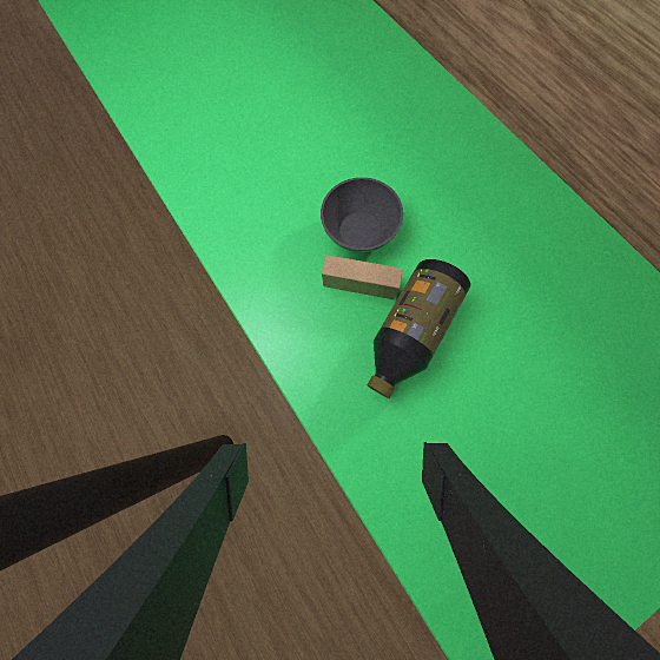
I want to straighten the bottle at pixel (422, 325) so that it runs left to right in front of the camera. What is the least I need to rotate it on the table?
59 degrees

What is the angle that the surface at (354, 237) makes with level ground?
0 degrees

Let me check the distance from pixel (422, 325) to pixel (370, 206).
206 millimetres

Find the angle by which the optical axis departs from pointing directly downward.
14 degrees

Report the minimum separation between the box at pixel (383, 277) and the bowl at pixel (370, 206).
14 millimetres

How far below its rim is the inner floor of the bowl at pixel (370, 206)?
40 millimetres

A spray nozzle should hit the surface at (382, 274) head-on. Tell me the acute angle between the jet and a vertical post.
0 degrees

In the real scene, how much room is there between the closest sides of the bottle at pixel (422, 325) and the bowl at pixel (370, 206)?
46 millimetres

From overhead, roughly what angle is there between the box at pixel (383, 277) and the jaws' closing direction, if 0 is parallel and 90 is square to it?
12 degrees

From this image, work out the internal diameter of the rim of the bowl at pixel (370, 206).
102 millimetres

